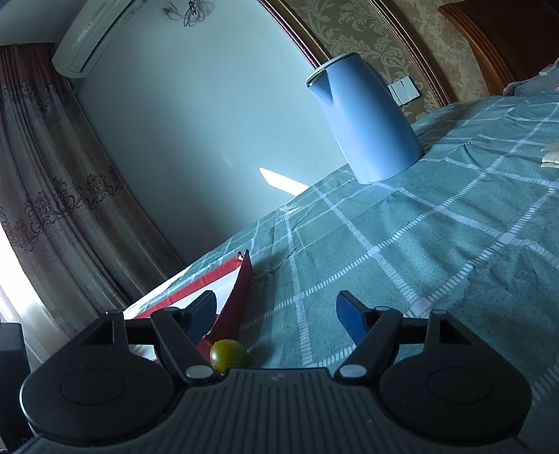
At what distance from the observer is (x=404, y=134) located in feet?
1.290

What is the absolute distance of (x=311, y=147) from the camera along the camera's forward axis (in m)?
1.084

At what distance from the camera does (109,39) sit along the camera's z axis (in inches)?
38.83

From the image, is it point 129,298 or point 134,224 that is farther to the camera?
point 134,224

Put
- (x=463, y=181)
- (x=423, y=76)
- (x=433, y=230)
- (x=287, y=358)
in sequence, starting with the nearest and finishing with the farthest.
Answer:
(x=287, y=358) → (x=433, y=230) → (x=463, y=181) → (x=423, y=76)

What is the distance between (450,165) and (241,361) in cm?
35.2

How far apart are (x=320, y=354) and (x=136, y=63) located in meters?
1.591

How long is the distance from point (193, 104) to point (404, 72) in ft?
3.152

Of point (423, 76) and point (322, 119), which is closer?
point (423, 76)

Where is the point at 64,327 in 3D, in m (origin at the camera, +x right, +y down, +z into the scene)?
(-0.890, 0.396, 0.771)

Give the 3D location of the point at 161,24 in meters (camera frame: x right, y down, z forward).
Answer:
(-0.610, -1.100, 0.954)

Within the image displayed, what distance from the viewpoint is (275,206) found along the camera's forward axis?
1.242 meters

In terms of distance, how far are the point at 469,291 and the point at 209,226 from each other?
4.396ft

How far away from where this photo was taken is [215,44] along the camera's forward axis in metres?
0.968

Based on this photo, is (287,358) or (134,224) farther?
(134,224)

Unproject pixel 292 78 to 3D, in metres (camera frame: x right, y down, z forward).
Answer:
(0.068, -0.651, 0.967)

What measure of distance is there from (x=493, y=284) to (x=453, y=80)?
3.585ft

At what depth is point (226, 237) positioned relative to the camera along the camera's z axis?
1379mm

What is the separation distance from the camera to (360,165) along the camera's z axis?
449 millimetres

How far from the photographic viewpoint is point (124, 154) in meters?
1.318

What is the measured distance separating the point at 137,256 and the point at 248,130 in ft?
2.963

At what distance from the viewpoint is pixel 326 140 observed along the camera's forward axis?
1.054 meters

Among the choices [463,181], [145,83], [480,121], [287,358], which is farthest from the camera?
[145,83]
